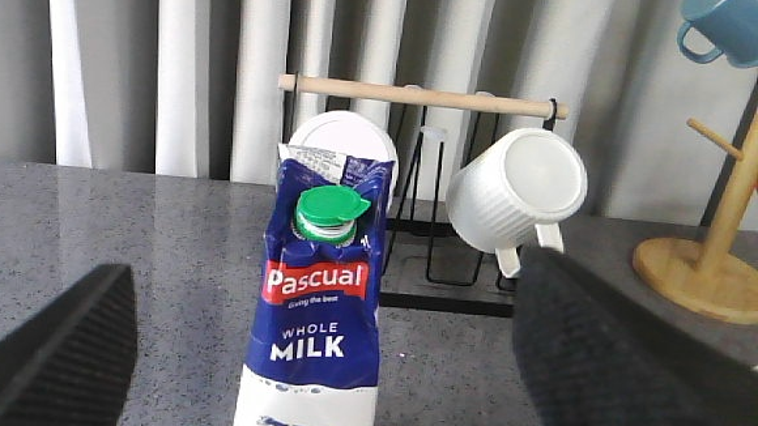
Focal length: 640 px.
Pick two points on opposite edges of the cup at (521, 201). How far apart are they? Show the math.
Actual span ≈ 11.5 cm
Edge pixels: (469, 243), (578, 157)
Span in pixels = √((578 - 469)² + (243 - 157)²) = 139 px
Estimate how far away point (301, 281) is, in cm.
29.5
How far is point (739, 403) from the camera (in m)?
0.066
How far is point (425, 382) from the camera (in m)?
0.473
